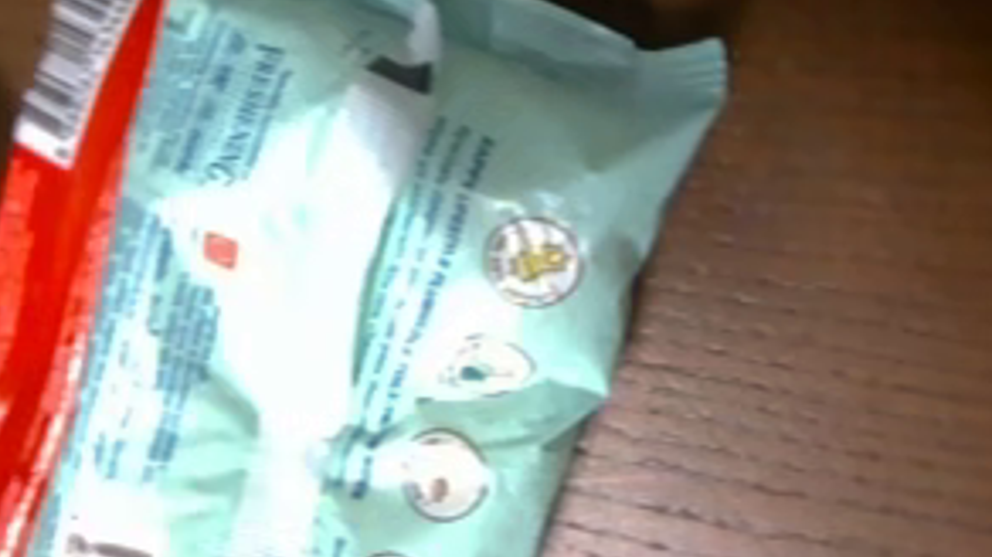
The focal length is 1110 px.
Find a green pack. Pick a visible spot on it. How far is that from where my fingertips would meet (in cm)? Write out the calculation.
Where the fingertips would meet: pixel (511, 556), depth ≈ 9.5 cm
Green pack: pixel (412, 144), depth ≈ 14.3 cm
Forward = object depth − fingertip depth = 14.3 − 9.5 = 4.8 cm
Right of the fingertips ≈ -1.3 cm
Down from the fingertips ≈ -3.6 cm
Total distance = √(forward² + right² + down²) = √(4.8² + (-1.3)² + (-3.6)²) = 6.1 cm
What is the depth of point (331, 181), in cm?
14.6
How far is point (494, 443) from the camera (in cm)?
15.2
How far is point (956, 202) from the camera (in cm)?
15.1
